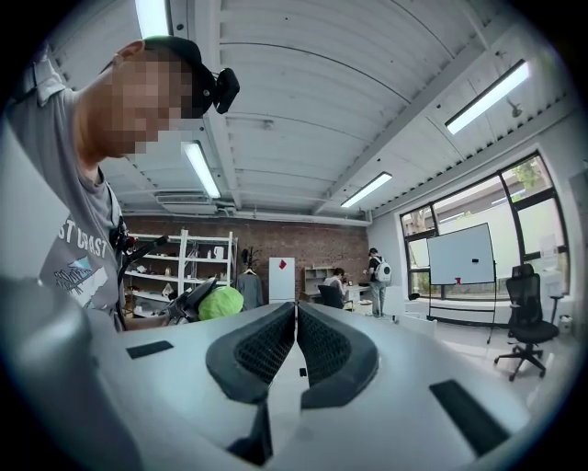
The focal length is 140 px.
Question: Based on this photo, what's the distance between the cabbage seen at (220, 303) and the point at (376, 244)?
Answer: roughly 14.6 ft

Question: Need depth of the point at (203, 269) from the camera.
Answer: roughly 9.5 ft

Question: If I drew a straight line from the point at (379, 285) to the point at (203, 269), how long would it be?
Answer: roughly 13.7 ft

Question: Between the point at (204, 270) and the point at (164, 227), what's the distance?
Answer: roughly 5.5 ft

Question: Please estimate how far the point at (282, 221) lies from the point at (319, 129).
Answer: roughly 8.2 ft

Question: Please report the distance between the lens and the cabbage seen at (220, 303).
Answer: roughly 0.7 ft

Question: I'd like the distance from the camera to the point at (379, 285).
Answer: roughly 9.5 ft

